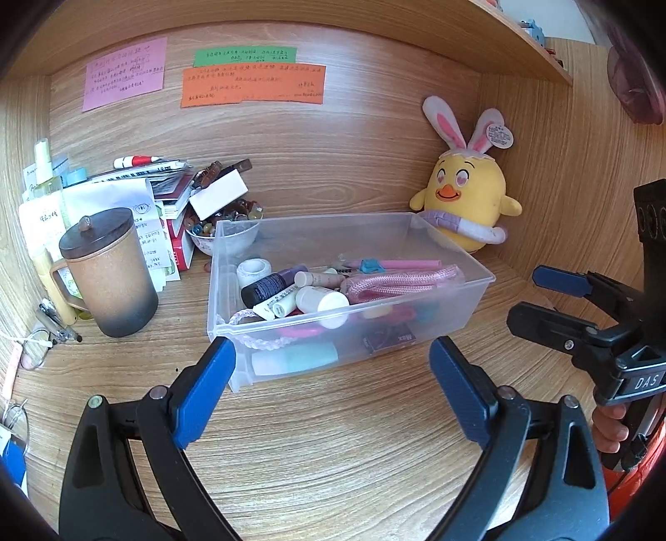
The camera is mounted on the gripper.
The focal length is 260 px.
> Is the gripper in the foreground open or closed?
The gripper is open.
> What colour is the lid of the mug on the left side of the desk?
The lid of the mug is black.
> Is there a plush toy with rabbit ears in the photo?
Yes, a plush toy with rabbit ears is present.
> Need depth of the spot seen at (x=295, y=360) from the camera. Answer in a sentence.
From the viewpoint of this photo, the spot seen at (x=295, y=360) is 18.5 cm away.
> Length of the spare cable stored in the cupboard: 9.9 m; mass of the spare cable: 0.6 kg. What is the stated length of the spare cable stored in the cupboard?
The stated length of the spare cable is 9.9 m.
